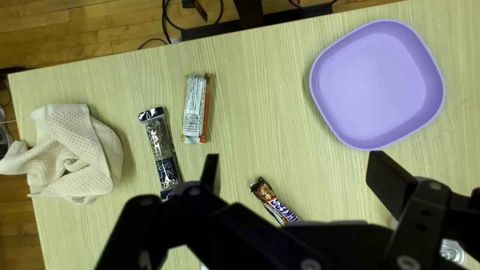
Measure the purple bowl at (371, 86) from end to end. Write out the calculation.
Actual span ≈ 19.0 cm
Edge pixels: (347, 34), (406, 137)
Apparent span = √((406 - 347)² + (137 - 34)²) = 119 px
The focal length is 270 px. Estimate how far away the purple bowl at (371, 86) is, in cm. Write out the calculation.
Depth = focal length · actual span / apparent span = 270 · 19.0 / 119 = 43.1 cm
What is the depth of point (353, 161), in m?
0.471
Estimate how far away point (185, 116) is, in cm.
47.2
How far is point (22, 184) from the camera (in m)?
1.441
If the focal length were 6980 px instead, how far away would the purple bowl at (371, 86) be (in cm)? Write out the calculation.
Depth = focal length · actual span / apparent span = 6980 · 19.0 / 119 = 1114.5 cm
